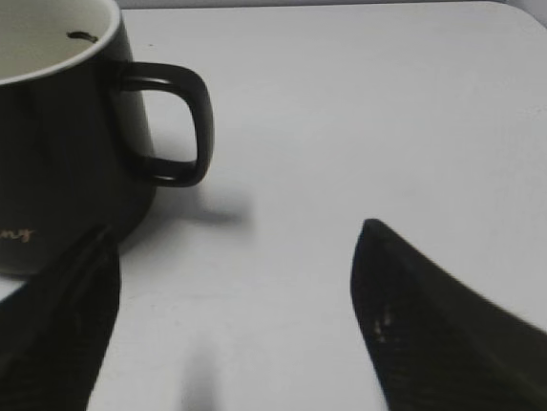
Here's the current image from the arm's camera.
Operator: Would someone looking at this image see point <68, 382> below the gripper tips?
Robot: Yes.
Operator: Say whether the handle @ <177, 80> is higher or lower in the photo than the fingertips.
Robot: Higher.
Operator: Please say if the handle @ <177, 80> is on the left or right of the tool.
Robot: Left.
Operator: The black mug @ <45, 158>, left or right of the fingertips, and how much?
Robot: 6.2 centimetres to the left.
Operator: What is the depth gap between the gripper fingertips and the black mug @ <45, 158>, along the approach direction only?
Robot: 4.3 centimetres.
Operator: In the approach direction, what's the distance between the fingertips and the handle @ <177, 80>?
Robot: 6.4 centimetres.
